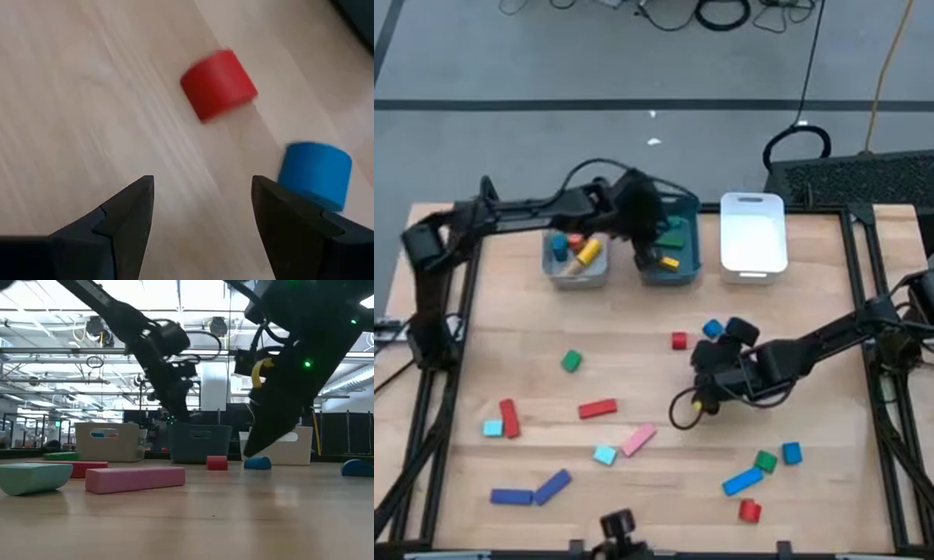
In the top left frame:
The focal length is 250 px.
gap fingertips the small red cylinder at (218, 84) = 0.06m
